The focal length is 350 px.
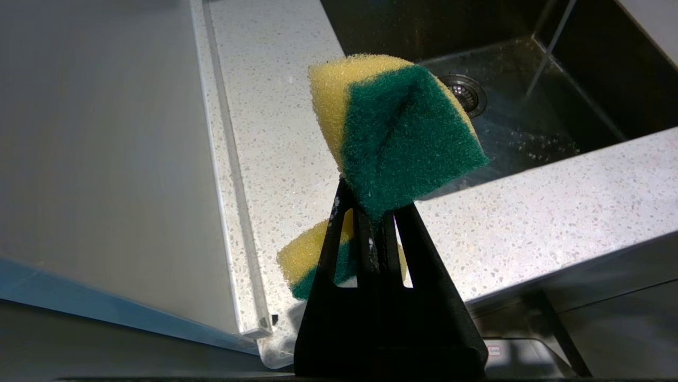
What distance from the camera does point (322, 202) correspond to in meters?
0.338

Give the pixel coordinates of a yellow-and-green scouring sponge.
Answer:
(394, 132)

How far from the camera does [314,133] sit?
377 mm
